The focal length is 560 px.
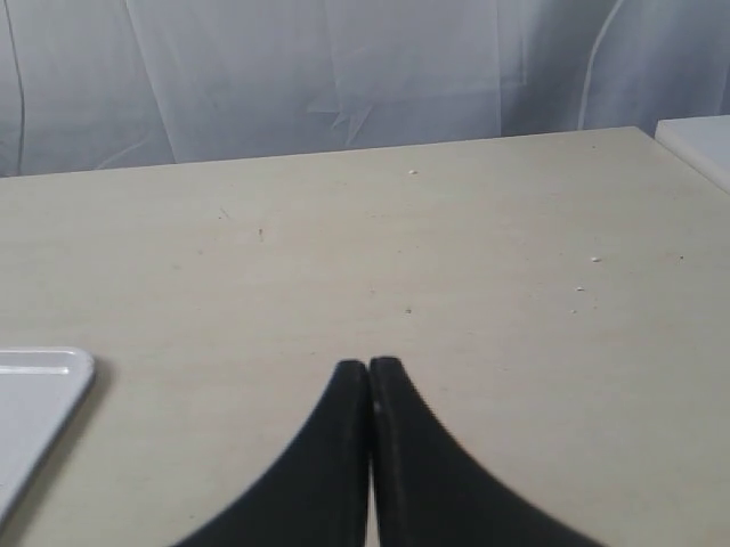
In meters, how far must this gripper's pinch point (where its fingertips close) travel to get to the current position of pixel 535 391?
0.26

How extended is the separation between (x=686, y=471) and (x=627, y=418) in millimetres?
39

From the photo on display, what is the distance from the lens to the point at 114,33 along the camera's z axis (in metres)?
0.76

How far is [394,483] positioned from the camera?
73mm

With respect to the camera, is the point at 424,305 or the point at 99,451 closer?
the point at 99,451

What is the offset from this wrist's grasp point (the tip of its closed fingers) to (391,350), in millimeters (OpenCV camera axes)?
(18, 36, 267)

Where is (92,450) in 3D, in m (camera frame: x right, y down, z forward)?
(-0.158, 0.117, 0.331)

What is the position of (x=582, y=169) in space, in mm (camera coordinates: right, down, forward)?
(235, -86, 606)

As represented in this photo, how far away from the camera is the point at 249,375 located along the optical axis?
0.37 m

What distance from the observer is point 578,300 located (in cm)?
42.0

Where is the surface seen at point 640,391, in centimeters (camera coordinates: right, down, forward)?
(16.8, 8.6, 34.3)

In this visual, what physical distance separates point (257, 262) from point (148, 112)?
438 millimetres

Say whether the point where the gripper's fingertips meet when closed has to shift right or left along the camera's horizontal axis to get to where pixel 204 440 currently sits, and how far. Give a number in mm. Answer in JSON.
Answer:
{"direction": "left", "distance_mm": 95}

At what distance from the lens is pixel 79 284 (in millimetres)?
488

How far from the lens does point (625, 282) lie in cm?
43.5

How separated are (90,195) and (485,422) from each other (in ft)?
1.71

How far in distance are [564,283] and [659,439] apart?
0.15 m

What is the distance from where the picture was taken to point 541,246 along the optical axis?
484mm

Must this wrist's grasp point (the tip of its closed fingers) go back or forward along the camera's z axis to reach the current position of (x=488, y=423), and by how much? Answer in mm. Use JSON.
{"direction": "forward", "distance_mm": 209}

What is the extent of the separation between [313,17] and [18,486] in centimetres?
62.0

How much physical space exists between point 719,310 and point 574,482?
0.19 meters

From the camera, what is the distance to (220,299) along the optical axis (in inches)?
17.83

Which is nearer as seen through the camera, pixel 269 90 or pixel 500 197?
pixel 500 197

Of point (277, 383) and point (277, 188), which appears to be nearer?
point (277, 383)

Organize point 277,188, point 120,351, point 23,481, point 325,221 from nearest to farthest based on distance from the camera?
point 23,481
point 120,351
point 325,221
point 277,188

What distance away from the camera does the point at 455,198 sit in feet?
1.87

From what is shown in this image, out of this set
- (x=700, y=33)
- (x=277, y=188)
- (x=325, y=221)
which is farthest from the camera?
(x=700, y=33)
